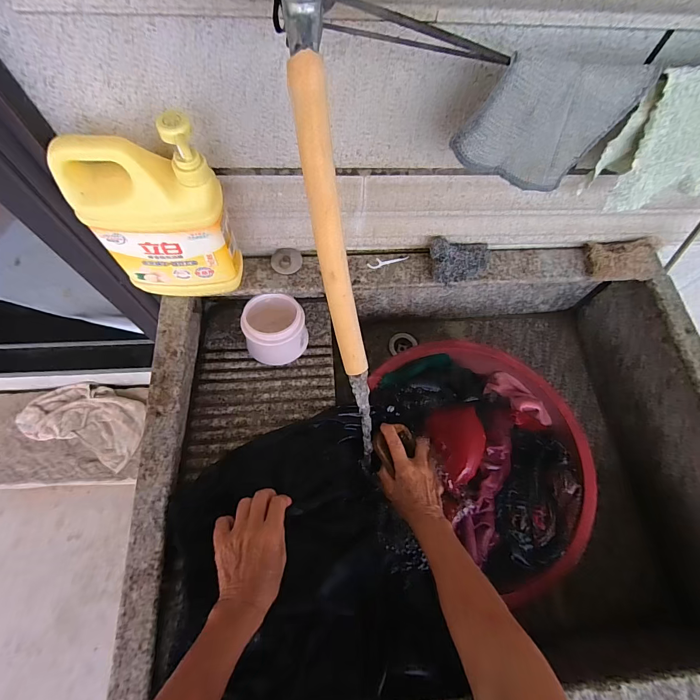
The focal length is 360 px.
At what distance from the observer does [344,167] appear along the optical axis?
0.438 m

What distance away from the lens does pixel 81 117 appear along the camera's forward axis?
36.6 cm

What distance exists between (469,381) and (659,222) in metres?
0.371

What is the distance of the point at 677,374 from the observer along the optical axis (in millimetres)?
551

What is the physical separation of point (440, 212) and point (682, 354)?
414 millimetres

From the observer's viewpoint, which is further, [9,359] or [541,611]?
[9,359]

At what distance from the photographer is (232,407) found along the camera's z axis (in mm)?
553

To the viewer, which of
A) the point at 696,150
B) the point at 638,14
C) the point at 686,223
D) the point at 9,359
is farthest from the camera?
the point at 9,359

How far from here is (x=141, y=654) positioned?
1.212 ft

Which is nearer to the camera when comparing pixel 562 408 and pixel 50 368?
pixel 562 408

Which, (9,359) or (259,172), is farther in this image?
(9,359)

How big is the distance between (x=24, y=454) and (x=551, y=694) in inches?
51.49

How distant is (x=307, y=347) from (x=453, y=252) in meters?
0.272

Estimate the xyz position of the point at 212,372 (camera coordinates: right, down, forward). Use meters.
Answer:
(-0.220, 0.036, 0.585)

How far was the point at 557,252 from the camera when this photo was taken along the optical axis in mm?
594

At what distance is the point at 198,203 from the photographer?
0.379m

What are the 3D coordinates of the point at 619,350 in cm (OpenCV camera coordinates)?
(48.9, 0.1, 66.2)

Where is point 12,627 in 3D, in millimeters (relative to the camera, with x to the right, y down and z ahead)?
(-900, 742, 973)

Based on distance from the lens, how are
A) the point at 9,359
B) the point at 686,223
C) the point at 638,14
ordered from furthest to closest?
the point at 9,359 > the point at 686,223 > the point at 638,14

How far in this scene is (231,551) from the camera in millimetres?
397

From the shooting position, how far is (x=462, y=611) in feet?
1.195

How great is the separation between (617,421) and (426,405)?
389 millimetres

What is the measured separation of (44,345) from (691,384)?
141.3 centimetres
